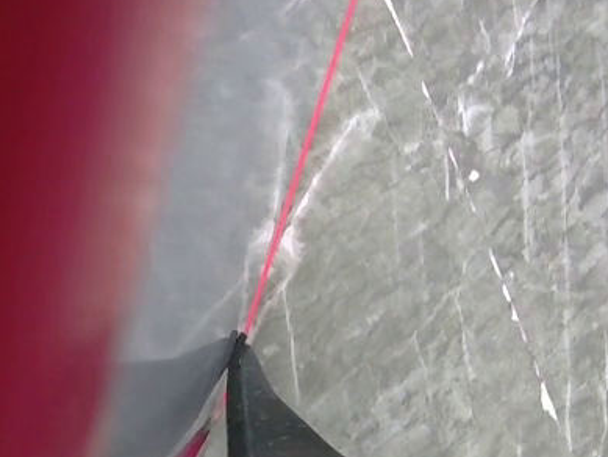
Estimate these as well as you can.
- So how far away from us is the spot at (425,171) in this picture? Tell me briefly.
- The range from the camera to the spot at (425,171) is 35.8cm.
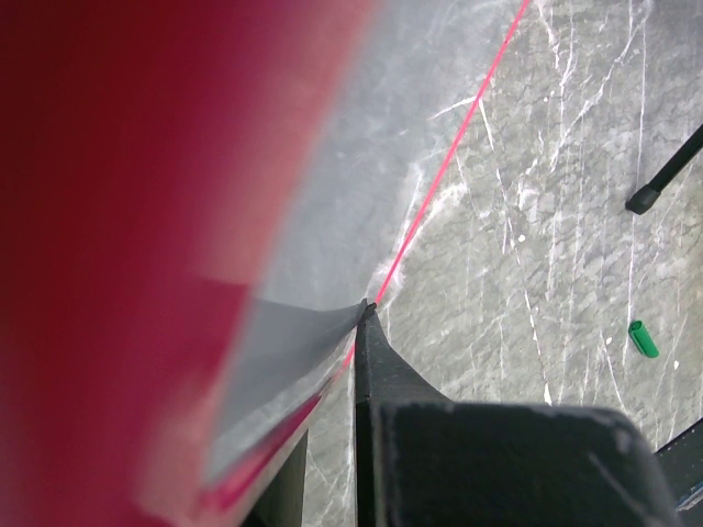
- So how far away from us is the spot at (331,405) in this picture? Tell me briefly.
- The range from the camera to the spot at (331,405) is 29.2cm.
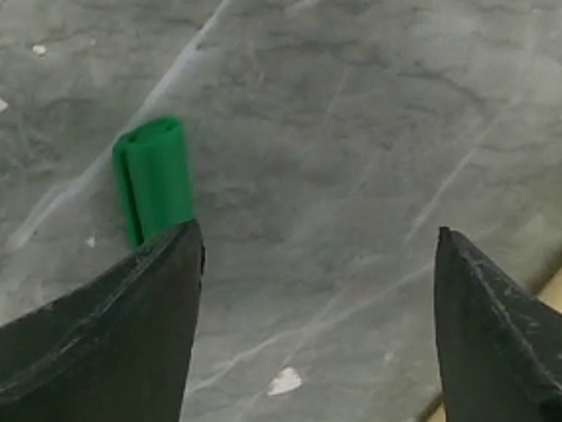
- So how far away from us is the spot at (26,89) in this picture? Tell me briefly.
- The range from the camera to the spot at (26,89) is 15.3cm.
